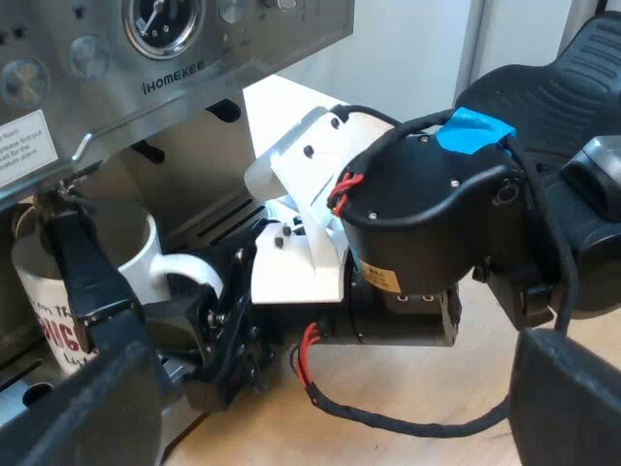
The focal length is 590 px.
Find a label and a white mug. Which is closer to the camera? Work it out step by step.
Label: pixel (26, 146), depth: about 24.2 cm
White mug: pixel (128, 238), depth: about 37.4 cm
Compare the depths: 24.2 < 37.4
Closer to the camera: label
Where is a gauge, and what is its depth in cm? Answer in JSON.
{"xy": [162, 28], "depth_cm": 27.2}
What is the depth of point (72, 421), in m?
0.084
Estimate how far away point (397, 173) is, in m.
0.248
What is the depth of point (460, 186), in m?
0.233
